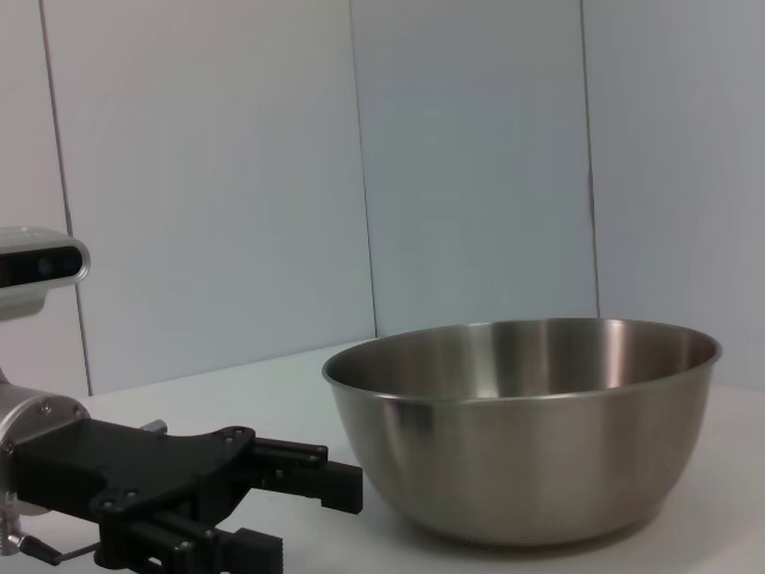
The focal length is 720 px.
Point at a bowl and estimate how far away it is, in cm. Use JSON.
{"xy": [519, 433], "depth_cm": 31.0}
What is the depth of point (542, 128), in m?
0.759
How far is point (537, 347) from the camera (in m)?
0.501
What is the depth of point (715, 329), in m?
0.637
